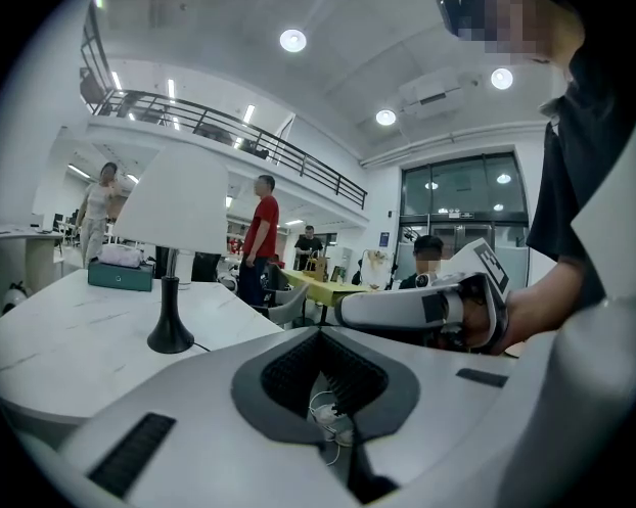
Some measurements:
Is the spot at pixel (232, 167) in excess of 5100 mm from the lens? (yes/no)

no

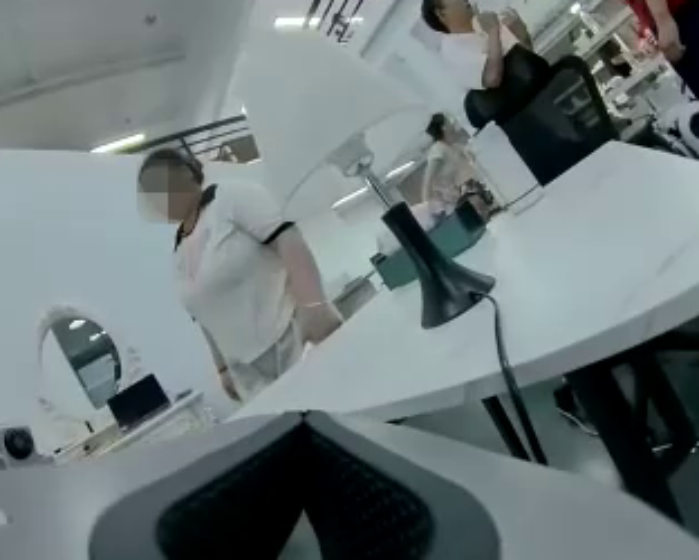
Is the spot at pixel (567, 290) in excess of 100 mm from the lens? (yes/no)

yes

